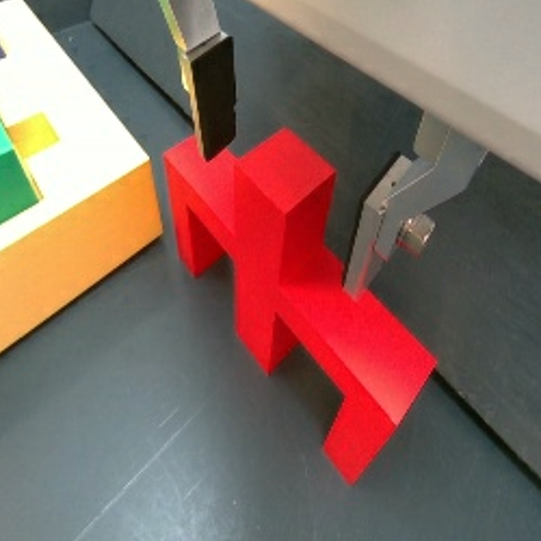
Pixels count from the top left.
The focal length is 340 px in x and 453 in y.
distance from the surface at 213,185 to the surface at 189,16 is roughly 6.6 centimetres
The surface at 72,70 and the surface at 379,210 sit about 24.8 centimetres from each other.
From where the picture was taken, the surface at 130,299 is about 22.0 centimetres away.
